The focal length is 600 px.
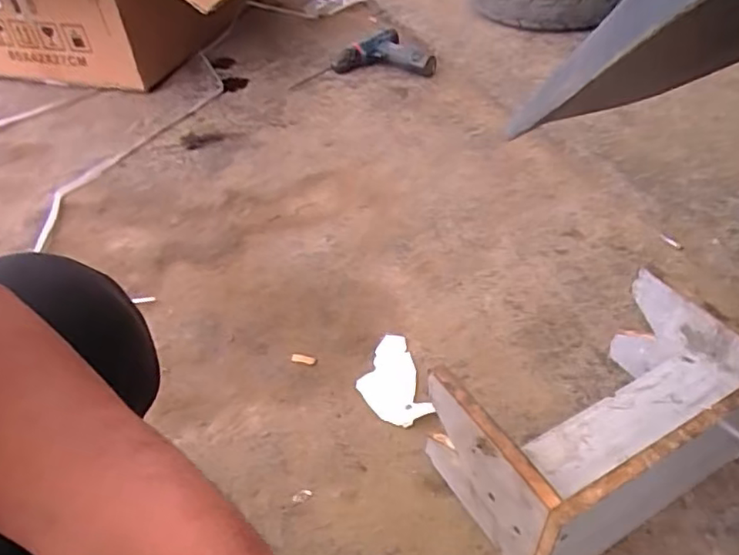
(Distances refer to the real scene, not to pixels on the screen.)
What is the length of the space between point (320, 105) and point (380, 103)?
0.415 feet

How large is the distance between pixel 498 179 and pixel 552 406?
501 millimetres

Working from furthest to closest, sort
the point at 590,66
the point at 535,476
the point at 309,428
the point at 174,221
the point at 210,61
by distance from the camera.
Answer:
the point at 210,61, the point at 174,221, the point at 309,428, the point at 535,476, the point at 590,66

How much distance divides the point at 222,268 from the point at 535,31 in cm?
95.7

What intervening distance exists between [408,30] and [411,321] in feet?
3.166

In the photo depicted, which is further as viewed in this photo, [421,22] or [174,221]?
[421,22]

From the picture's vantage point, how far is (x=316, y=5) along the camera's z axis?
1.642 metres

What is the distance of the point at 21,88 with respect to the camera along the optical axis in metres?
1.448

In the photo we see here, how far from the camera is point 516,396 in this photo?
0.723m

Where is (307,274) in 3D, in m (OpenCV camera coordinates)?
(-0.091, -0.002, 0.907)

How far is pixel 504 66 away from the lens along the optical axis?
4.304 feet

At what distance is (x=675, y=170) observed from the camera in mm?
1007

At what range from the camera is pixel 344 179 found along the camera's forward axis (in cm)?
110.4

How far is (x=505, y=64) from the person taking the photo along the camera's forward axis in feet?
4.304

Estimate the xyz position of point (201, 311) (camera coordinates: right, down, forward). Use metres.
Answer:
(-0.233, 0.049, 0.860)

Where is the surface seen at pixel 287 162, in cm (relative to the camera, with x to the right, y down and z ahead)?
(-14.8, -20.9, 115.9)

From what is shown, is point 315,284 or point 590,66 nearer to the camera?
point 590,66

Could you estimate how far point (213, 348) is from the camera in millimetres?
806

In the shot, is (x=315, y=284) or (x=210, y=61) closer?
(x=315, y=284)

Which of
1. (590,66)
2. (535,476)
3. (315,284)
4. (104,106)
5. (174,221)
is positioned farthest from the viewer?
(104,106)

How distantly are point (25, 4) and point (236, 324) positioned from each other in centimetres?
89.2

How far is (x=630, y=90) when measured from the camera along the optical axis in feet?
1.642

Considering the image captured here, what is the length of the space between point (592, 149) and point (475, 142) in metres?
0.214
